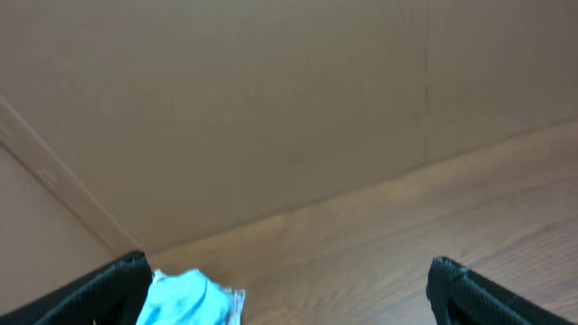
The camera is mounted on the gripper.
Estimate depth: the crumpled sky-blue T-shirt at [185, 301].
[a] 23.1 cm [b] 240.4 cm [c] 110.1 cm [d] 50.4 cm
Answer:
d
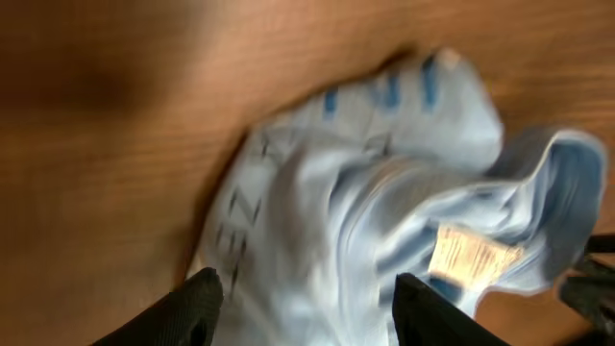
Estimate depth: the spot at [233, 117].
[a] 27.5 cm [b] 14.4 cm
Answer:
b
